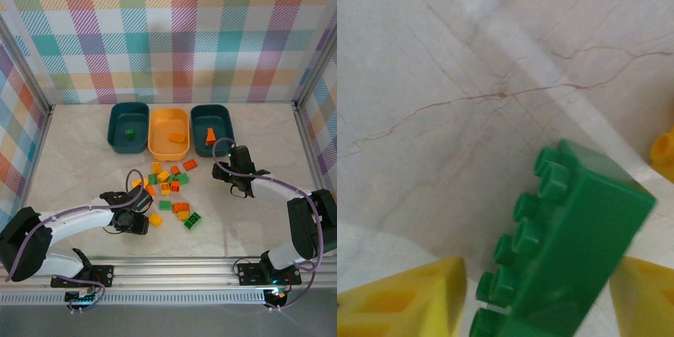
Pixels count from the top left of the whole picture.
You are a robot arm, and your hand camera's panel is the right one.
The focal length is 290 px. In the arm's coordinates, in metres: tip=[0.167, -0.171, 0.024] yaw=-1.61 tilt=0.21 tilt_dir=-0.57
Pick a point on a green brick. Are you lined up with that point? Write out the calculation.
Green brick: at (561, 258)
Going straight down, the gripper lands at: (537, 271)
Error right in the image ≈ 0.003 m
Error up in the image ≈ 0.020 m
Image right, in the arm's axes = (cos(yaw), sin(yaw)) = (cos(-1.61), sin(-1.61)) = (-0.039, -0.999)
Image up, in the arm's axes = (-sin(yaw), cos(yaw)) = (0.999, -0.039)
Move = error right × image right + error up × image up = 0.003 × (-0.039, -0.999) + 0.020 × (0.999, -0.039) = (0.020, -0.004) m
New position = tip + move = (0.167, -0.171) + (0.020, -0.004) = (0.187, -0.175) m
Length of the move = √(0.020² + (-0.004)²) = 0.02040 m
Lined up (within 0.02 m)? 0.02040 ≥ 0.02, so no
